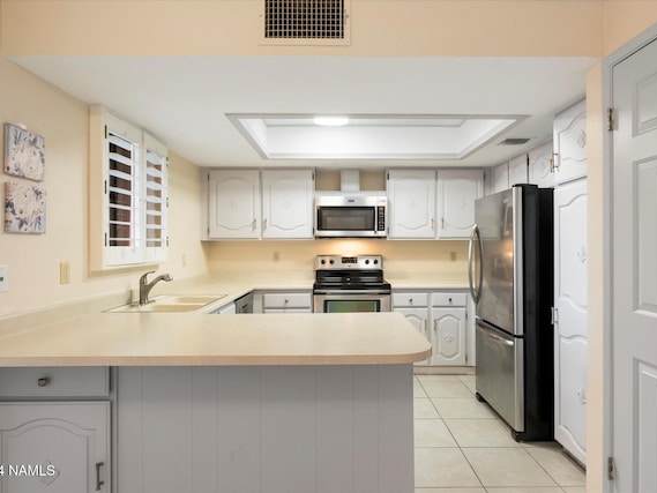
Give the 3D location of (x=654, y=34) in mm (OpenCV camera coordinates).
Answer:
(1175, -766, 1469)

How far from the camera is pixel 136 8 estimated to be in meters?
1.68

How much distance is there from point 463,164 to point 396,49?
2443 millimetres

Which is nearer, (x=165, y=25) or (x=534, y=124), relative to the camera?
(x=165, y=25)

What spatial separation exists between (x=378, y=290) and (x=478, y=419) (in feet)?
4.59

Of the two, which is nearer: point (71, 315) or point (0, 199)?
point (0, 199)

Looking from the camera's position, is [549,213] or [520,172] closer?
[549,213]

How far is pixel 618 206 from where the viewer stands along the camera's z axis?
1662mm

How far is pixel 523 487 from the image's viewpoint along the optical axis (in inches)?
84.4

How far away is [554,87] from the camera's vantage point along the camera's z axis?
201 cm

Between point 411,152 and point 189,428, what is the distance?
2940 millimetres

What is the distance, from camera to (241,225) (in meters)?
4.10

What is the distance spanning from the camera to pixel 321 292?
12.8ft

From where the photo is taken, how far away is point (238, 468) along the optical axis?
153 cm

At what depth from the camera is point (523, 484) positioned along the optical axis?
2.17m

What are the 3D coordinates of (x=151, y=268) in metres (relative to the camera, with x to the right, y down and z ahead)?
(-1.27, 0.16, 2.95)

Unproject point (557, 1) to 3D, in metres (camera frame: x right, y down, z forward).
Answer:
(0.96, -1.03, 1.71)

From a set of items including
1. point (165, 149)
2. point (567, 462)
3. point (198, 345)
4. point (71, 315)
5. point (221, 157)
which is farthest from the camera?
point (221, 157)

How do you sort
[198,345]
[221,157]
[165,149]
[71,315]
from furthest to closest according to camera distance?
[221,157] → [165,149] → [71,315] → [198,345]

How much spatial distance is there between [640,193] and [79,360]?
2111mm

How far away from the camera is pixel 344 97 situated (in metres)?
2.12

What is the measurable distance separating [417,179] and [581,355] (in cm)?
234

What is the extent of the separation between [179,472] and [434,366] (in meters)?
2.94
